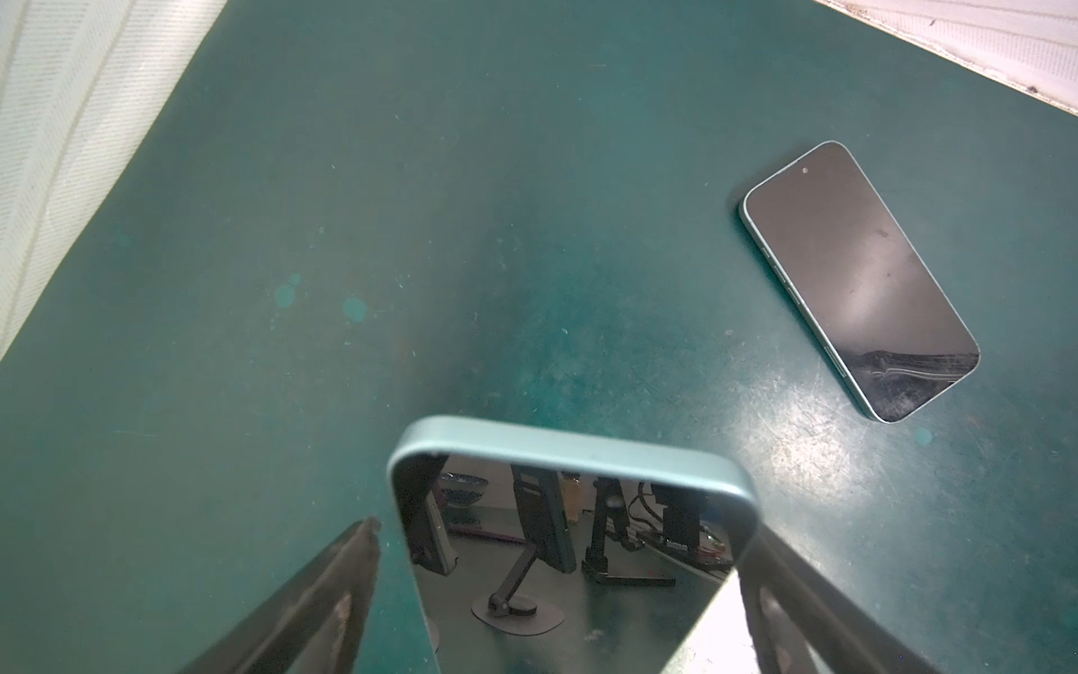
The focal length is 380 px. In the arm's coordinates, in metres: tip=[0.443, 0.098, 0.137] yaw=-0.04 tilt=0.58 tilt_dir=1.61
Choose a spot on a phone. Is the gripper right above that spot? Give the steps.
Phone: pixel (571, 460)
Where the gripper would land: (565, 448)
Offset right in the picture ≈ 0.005 m
Offset up in the picture ≈ 0.025 m, after correcting for the viewing angle (in raw pixels, the point is below the landing spot)
Picture right, in the arm's axes = (cos(yaw), sin(yaw)) = (cos(-0.04), sin(-0.04)) = (0.999, -0.040)
Picture up, in the arm's axes = (-sin(yaw), cos(yaw)) = (0.040, 0.999)
Move = offset right * picture right + offset up * picture up = 0.005 * (0.999, -0.040) + 0.025 * (0.040, 0.999) = (0.006, 0.025) m
New position = tip + move = (0.443, 0.098) + (0.006, 0.025) = (0.449, 0.123) m
Distance to move = sqrt(0.006^2 + 0.025^2) = 0.026 m
Lined up (within 0.02 m)? 0.026 >= 0.02, so no
